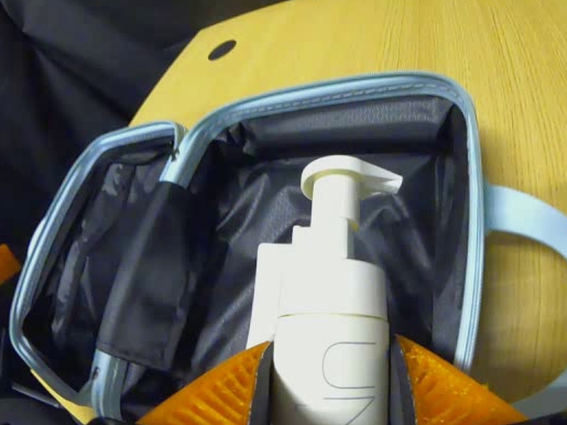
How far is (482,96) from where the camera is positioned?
25.3 centimetres

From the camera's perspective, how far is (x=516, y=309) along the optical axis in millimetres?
164

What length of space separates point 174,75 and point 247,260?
0.487 meters

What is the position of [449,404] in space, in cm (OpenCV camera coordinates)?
(4.8, 6.8, 8.5)

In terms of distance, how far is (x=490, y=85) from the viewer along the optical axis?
25.4cm

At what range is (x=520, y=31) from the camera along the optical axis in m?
0.268

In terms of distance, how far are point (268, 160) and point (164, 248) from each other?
0.390ft

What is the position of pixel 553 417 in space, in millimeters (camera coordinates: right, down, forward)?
(66, 62, 56)

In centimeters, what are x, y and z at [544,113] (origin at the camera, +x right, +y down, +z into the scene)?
(20.5, -8.9, 21.4)

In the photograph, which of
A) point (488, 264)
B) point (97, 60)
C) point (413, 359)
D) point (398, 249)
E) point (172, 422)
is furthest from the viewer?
point (97, 60)

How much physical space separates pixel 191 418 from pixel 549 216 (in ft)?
0.645

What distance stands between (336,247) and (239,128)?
0.576 feet

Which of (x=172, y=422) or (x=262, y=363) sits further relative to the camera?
(x=262, y=363)

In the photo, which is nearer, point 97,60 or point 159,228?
point 159,228

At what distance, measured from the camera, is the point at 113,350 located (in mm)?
207

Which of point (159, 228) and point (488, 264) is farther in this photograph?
point (159, 228)

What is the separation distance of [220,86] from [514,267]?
0.440 m

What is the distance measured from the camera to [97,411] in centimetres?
18.6

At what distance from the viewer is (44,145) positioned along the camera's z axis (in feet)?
2.532

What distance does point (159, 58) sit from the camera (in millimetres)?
791

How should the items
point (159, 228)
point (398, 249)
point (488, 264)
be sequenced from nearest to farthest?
point (488, 264), point (398, 249), point (159, 228)

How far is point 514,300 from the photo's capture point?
16.8 cm

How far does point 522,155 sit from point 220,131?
9.31 inches
